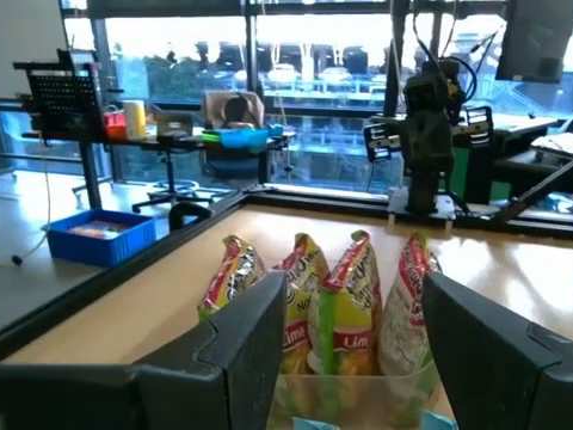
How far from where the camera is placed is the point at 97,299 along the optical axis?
0.48 metres

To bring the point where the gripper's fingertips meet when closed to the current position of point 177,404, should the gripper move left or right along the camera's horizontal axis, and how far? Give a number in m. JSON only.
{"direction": "left", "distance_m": 0.031}

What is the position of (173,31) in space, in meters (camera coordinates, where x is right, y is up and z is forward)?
(-0.985, 1.612, 3.484)

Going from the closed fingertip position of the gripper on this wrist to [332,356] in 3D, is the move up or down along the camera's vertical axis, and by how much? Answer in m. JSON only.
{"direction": "down", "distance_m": 0.080}

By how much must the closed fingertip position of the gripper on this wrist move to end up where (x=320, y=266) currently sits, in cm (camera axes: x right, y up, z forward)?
(1.3, -2.8, 24.9)

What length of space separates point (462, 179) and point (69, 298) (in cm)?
103.1

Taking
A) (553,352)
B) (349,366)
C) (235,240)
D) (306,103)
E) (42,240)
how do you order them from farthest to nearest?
(306,103), (42,240), (235,240), (349,366), (553,352)

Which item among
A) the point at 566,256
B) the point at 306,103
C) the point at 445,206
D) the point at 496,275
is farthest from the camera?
the point at 306,103

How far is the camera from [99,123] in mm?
2249

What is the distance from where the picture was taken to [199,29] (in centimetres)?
342.0

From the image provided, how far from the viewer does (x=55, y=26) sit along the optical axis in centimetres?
369.1

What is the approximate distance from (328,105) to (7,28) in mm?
3115

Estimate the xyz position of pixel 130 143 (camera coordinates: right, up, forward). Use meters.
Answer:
(-0.896, 0.411, 2.311)

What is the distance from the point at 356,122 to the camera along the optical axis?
127.44 inches

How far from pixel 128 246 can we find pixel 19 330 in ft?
7.21

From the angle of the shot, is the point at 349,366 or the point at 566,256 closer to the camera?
the point at 349,366

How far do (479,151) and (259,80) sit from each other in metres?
2.66

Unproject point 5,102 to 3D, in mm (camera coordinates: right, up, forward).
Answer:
(-2802, 1128, 4078)

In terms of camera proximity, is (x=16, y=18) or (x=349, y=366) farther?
(x=16, y=18)

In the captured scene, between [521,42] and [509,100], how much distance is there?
81.71 inches

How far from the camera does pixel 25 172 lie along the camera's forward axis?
468.9cm

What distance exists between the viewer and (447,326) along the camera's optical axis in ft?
0.28

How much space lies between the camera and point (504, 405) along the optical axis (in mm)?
63

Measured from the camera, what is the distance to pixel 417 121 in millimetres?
542

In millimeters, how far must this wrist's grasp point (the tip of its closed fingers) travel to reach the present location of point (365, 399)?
203

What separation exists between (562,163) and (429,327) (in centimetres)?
112.7
